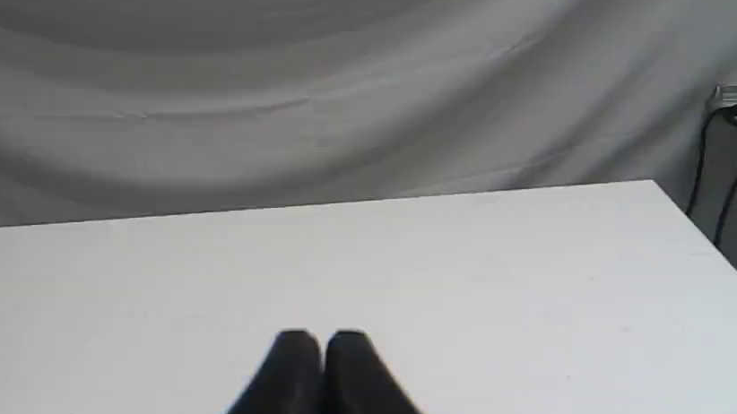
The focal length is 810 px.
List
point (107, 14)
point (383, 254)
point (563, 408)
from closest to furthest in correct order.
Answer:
point (563, 408), point (383, 254), point (107, 14)

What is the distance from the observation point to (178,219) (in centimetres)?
71.6

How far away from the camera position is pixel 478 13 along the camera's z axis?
3.415 ft

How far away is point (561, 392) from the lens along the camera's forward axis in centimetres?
47.5

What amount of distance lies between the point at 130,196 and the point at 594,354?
663 mm

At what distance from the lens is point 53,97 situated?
922 millimetres

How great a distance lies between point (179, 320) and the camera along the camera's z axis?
0.56 meters

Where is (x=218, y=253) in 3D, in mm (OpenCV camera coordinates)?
(-121, 37, 652)

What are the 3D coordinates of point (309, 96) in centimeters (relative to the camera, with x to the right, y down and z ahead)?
(-7.3, -13.9, 101.3)

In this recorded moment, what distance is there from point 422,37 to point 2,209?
560 mm

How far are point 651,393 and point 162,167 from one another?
68.3 cm

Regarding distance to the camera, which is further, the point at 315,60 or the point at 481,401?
the point at 315,60

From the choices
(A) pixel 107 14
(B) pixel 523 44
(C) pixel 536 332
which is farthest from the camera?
(B) pixel 523 44

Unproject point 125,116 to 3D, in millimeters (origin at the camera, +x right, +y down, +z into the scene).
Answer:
(-289, -107, 954)

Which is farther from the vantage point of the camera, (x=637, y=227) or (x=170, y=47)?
(x=170, y=47)

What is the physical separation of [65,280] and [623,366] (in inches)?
16.06

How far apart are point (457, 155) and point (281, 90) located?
0.909 ft

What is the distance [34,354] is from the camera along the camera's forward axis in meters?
0.53

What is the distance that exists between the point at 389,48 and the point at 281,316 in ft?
1.78

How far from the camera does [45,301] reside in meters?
0.59

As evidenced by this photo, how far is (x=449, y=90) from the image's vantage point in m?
1.07

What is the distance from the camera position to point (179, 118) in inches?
38.34

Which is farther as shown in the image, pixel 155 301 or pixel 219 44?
pixel 219 44
